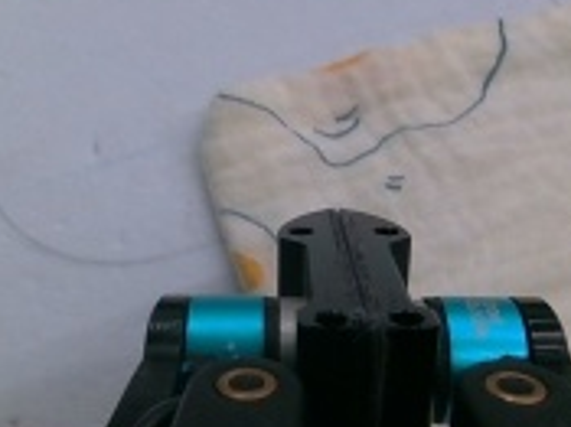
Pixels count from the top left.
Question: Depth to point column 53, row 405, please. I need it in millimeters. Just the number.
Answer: 110

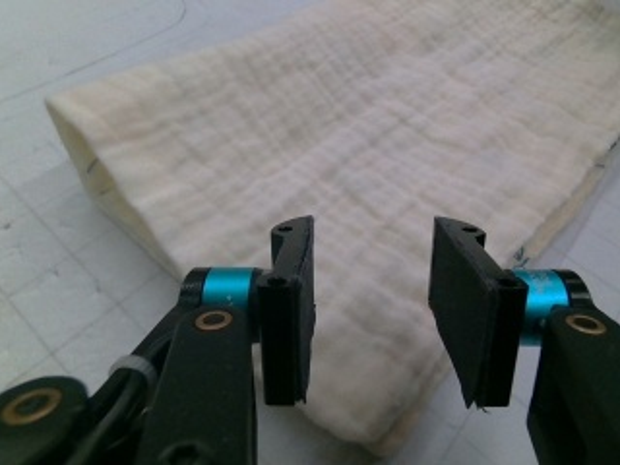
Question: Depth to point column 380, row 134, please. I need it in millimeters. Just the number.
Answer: 181

